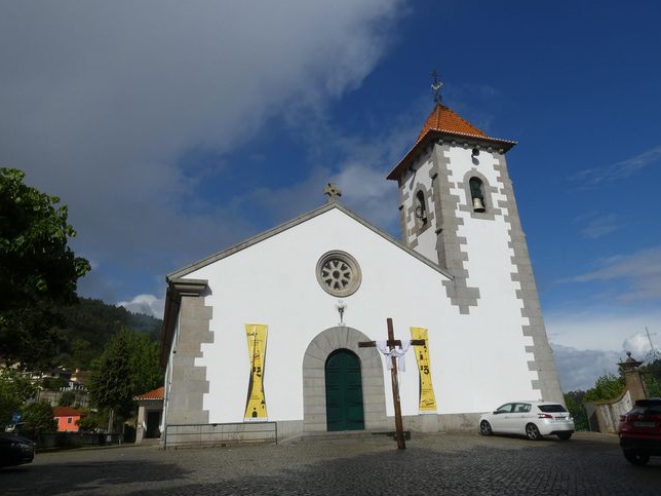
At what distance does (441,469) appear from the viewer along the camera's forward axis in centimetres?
957

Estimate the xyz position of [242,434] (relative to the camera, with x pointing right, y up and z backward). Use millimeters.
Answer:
(-2909, -6207, -15685)

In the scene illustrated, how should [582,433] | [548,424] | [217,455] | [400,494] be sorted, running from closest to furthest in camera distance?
1. [400,494]
2. [217,455]
3. [548,424]
4. [582,433]

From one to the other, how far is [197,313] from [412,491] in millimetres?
10906

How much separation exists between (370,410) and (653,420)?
938 cm

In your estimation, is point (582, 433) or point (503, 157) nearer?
point (582, 433)

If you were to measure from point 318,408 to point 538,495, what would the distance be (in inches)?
420

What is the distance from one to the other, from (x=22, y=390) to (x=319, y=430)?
44.1 metres

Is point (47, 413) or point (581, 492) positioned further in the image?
point (47, 413)

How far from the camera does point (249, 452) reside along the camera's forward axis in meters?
13.9

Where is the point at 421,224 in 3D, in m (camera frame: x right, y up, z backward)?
(4.80, 1.23, -25.15)

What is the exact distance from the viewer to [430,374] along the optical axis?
61.4 feet

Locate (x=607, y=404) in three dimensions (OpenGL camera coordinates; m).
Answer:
(11.63, -6.57, -19.89)

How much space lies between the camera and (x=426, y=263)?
20585mm

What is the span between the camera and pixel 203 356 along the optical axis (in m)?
16.0

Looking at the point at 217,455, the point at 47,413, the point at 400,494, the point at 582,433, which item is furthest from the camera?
the point at 47,413

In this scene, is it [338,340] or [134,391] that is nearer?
[338,340]

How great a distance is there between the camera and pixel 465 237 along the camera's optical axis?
22.5m

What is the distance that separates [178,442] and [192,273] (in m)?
5.61

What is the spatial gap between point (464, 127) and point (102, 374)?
144 ft

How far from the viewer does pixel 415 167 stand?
86.3 ft

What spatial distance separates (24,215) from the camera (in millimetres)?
10082

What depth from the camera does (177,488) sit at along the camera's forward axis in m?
8.04
